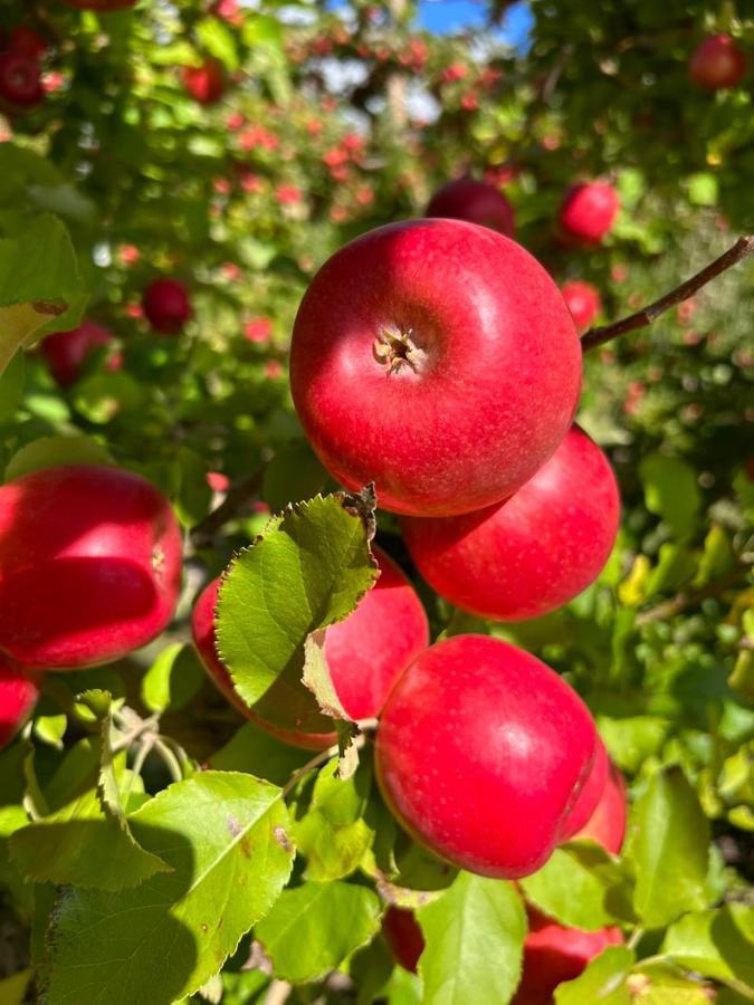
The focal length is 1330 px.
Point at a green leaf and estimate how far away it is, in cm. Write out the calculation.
Location: (290, 605)
Endpoints: (257, 710), (328, 496)
Size in the image = sqrt((328 - 257)^2 + (710 - 496)^2) = 225 px
True size ≈ 5.9 cm
Distance from the camera = focal length * true size / size in the image = 1330 * 5.9 / 225 = 34.9 cm
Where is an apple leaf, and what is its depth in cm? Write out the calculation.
Location: (668, 850)
Endpoints: (662, 927), (670, 769)
Size in the image = sqrt((670 - 662)^2 + (927 - 769)^2) = 158 px
True size ≈ 5.1 cm
Distance from the camera = focal length * true size / size in the image = 1330 * 5.1 / 158 = 42.9 cm
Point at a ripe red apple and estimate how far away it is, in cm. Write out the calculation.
Location: (433, 366)
Endpoints: (384, 228), (485, 505)
Size in the image = sqrt((485 - 384)^2 + (505 - 228)^2) = 295 px
True size ≈ 7.7 cm
Distance from the camera = focal length * true size / size in the image = 1330 * 7.7 / 295 = 34.7 cm
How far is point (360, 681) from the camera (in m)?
0.38
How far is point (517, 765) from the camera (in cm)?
37.3
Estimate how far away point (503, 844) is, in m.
0.37
